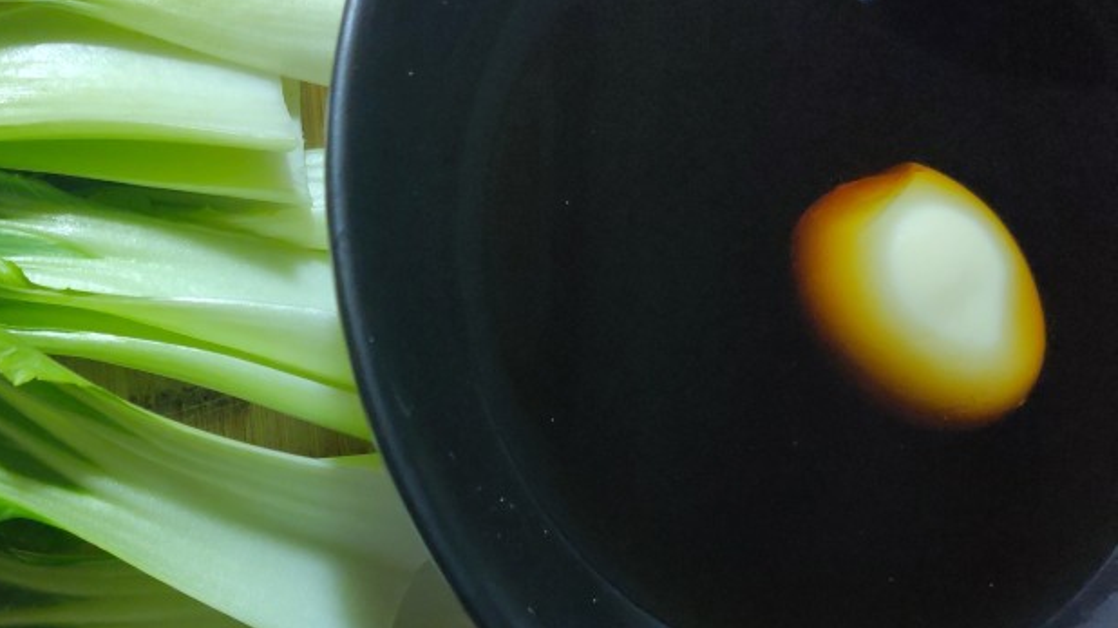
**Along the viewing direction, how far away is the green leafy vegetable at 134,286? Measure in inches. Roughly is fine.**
approximately 13 inches

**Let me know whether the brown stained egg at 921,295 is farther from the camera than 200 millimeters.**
yes

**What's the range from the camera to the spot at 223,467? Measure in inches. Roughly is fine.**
approximately 13 inches

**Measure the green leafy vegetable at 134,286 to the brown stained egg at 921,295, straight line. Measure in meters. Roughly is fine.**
approximately 0.14 meters

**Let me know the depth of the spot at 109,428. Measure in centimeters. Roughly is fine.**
approximately 32 centimeters

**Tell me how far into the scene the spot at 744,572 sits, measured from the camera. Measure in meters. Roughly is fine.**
approximately 0.30 meters

